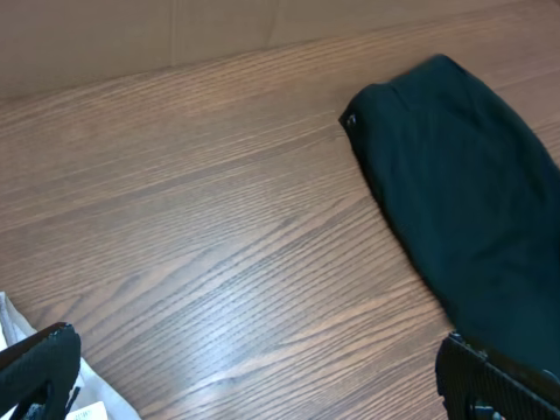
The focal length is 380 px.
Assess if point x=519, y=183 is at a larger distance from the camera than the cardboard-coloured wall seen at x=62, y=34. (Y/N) Y
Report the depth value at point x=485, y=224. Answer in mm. about 498 mm
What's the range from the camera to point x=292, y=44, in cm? about 57.5 cm
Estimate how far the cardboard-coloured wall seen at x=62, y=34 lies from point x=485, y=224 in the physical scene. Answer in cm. about 54.6 cm
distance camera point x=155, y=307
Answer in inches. about 14.5 in
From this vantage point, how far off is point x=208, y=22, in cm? about 46.5 cm
